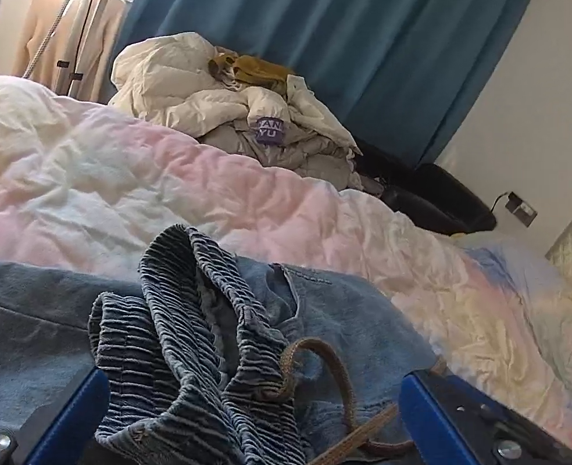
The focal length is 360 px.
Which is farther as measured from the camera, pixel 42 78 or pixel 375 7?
pixel 375 7

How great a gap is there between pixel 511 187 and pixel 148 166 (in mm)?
1644

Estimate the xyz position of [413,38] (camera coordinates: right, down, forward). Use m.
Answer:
(0.640, -0.958, 1.487)

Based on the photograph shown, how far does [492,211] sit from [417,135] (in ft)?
1.973

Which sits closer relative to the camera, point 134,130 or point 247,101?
point 134,130

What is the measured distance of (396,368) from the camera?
273 mm

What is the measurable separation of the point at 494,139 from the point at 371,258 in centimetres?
151.4

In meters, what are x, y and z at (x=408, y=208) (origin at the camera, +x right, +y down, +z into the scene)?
(0.417, -0.088, 1.165)

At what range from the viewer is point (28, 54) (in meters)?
1.009

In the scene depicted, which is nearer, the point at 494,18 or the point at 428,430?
the point at 428,430

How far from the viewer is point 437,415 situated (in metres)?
0.079

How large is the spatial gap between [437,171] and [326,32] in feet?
3.092

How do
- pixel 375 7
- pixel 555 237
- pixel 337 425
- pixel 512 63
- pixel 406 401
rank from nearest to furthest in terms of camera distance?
pixel 406 401, pixel 337 425, pixel 555 237, pixel 375 7, pixel 512 63

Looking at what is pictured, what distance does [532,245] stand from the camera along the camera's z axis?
4.286 feet

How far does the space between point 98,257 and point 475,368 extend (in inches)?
22.17

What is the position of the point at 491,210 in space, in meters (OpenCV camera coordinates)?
(1.009, -0.133, 1.541)

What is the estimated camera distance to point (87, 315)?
0.198 metres

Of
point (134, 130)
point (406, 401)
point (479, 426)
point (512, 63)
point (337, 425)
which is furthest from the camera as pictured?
point (512, 63)

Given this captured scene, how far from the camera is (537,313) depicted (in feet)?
2.528

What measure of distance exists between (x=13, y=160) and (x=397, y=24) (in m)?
1.621

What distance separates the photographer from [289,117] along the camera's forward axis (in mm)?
1072

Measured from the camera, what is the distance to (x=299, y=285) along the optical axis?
0.321 m

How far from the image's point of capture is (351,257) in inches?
20.95
